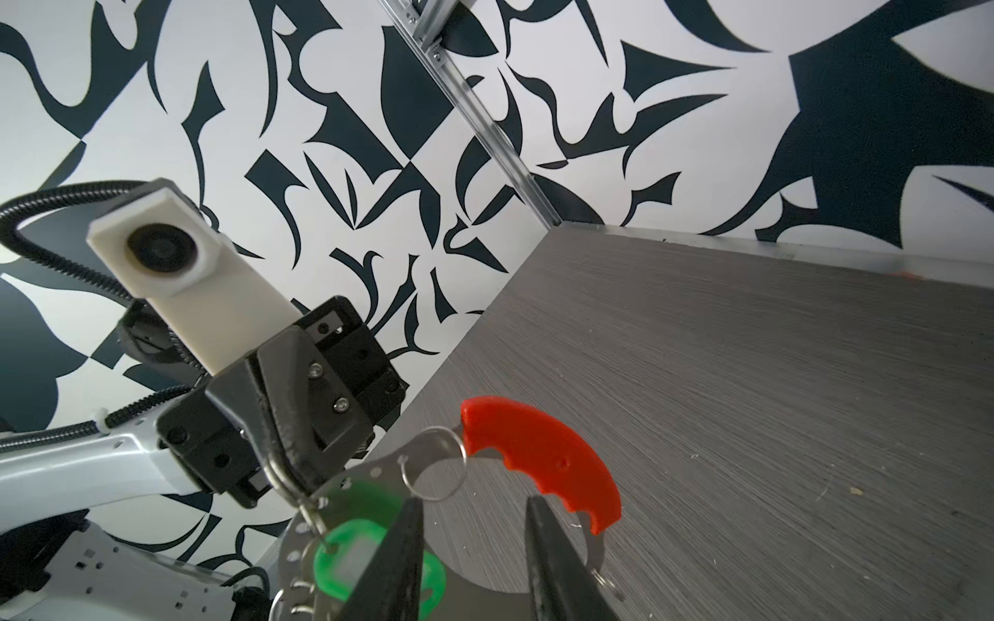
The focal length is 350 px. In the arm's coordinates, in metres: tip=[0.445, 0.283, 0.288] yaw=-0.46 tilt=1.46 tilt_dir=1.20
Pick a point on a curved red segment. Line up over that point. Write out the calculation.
Curved red segment: pixel (538, 456)
Spot straight below the gripper: below the picture
Offset right in the picture ~ 0.009 m
Offset up in the picture ~ 0.022 m
Picture right, in the arm's axes = (cos(yaw), sin(yaw)) = (cos(-0.46), sin(-0.46)) = (0.896, -0.444)
Picture up, in the arm's axes = (-sin(yaw), cos(yaw)) = (0.444, 0.896)
Move = offset right * picture right + offset up * picture up = 0.009 * (0.896, -0.444) + 0.022 * (0.444, 0.896) = (0.018, 0.016) m
New position = tip + move = (0.445, 0.283) + (0.018, 0.016) = (0.463, 0.299) m
Distance to move = sqrt(0.018**2 + 0.016**2) = 0.024 m
Lined up to begin with (within 0.02 m)? 0.024 >= 0.02, so no
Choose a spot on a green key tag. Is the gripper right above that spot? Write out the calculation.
Green key tag: pixel (344, 570)
Spot straight below the gripper: below the picture
Offset right in the picture ~ -0.044 m
Offset up in the picture ~ -0.006 m, ignoring height (the point only appears above the landing spot because of the viewpoint)
Picture right, in the arm's axes = (cos(yaw), sin(yaw)) = (cos(-0.46), sin(-0.46)) = (0.896, -0.444)
Picture up, in the arm's axes = (-sin(yaw), cos(yaw)) = (0.444, 0.896)
Move = offset right * picture right + offset up * picture up = -0.044 * (0.896, -0.444) + (-0.006) * (0.444, 0.896) = (-0.042, 0.014) m
New position = tip + move = (0.445, 0.283) + (-0.042, 0.014) = (0.403, 0.297) m
Distance to move = sqrt((-0.042)**2 + 0.014**2) = 0.044 m
Lined up (within 0.02 m)? 0.044 >= 0.02, so no
